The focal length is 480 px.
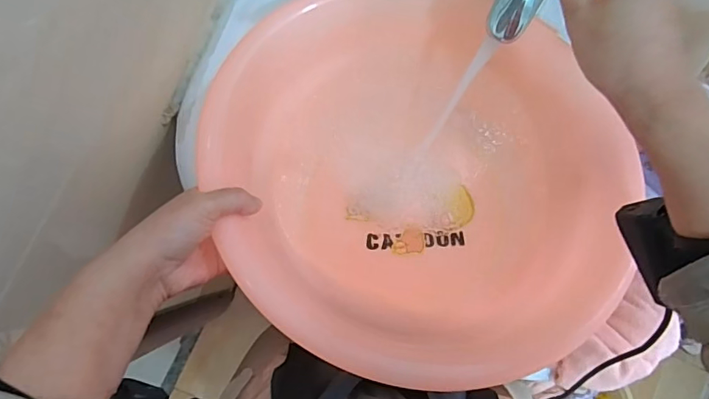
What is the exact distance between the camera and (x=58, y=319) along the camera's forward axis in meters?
0.310

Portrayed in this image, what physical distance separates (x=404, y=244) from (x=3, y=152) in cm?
35.0

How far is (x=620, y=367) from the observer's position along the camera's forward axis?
1.508 feet

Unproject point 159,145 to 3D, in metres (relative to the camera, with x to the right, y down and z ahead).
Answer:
(-0.203, -0.056, 0.534)

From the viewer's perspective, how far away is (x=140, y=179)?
1.743ft

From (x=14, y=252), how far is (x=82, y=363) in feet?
0.454

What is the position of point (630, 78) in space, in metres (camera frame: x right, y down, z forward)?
(0.160, -0.070, 0.261)

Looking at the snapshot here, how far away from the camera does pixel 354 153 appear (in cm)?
54.6

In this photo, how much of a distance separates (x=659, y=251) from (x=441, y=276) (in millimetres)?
250

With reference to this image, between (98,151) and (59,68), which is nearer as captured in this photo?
(59,68)

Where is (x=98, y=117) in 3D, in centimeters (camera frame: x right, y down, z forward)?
(-20.4, -6.6, 41.3)

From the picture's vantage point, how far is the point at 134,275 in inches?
13.37

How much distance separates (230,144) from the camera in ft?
1.413

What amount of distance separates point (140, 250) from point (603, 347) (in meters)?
0.425

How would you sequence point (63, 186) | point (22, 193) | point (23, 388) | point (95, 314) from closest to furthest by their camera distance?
point (23, 388) → point (95, 314) → point (22, 193) → point (63, 186)

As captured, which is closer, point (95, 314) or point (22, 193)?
point (95, 314)

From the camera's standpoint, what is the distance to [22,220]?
386mm

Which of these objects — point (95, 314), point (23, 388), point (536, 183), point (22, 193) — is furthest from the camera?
point (536, 183)

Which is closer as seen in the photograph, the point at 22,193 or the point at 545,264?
the point at 22,193

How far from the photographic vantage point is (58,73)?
1.161ft

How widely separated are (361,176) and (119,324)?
0.290m

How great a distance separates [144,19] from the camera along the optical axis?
1.387 feet

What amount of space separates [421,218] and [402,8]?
22.8 centimetres
